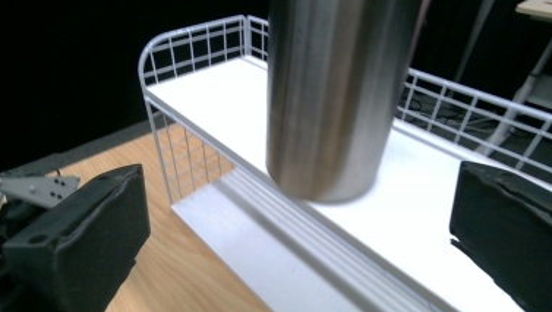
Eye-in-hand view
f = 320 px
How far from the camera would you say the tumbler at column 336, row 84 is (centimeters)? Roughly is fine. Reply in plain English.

Estimated at 17 centimeters.

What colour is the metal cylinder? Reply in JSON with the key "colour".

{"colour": "silver"}

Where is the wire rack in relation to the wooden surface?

The wire rack is on the wooden surface.

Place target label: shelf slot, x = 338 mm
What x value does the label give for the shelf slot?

The label gives an x value of 338 mm.

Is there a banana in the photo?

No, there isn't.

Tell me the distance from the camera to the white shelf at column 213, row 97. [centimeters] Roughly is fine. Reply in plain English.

It's 33 centimeters away.

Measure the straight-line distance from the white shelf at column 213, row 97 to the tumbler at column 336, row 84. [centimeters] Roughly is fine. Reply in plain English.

About 19 centimeters, straight-line.

